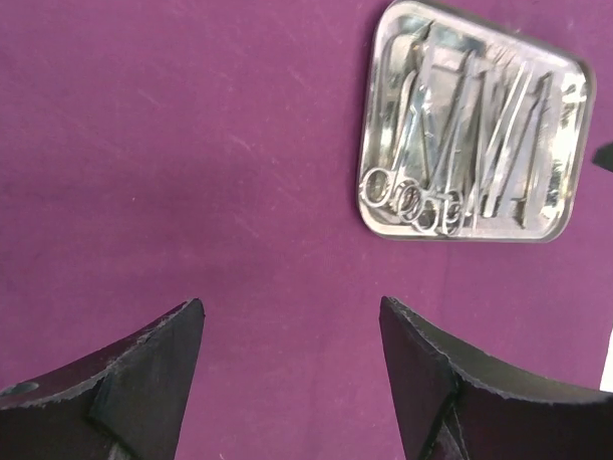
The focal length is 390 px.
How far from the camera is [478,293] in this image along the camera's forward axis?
0.35 m

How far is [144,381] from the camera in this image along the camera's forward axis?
9.4cm

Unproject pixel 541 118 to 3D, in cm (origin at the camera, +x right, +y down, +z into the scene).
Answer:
(21.0, -10.0, 34.5)

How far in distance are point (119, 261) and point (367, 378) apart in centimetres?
20.4

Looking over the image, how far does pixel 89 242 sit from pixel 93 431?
160 mm

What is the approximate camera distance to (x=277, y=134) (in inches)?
9.54

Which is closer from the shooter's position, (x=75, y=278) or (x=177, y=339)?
(x=177, y=339)

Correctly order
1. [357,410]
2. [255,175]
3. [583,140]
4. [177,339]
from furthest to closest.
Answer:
[583,140]
[357,410]
[255,175]
[177,339]

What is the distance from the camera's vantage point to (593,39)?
0.36 m

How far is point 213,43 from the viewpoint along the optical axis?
0.717ft

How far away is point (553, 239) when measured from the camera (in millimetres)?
377

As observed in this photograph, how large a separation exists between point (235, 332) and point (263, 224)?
0.238 feet

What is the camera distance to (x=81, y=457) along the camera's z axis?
0.221 ft

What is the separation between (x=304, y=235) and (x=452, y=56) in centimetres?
17.5

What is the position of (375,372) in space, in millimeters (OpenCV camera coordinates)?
(56, 114, 310)

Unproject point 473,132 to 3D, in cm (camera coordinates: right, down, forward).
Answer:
(13.3, -7.8, 31.0)

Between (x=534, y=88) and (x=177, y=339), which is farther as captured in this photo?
(x=534, y=88)

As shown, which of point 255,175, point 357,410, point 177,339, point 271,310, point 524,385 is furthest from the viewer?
point 357,410

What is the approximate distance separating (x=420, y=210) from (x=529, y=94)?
151mm

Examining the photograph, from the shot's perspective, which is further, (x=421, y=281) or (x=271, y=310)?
(x=421, y=281)

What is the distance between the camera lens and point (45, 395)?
66mm

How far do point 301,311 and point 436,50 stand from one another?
0.695ft

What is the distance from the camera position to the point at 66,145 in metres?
0.20
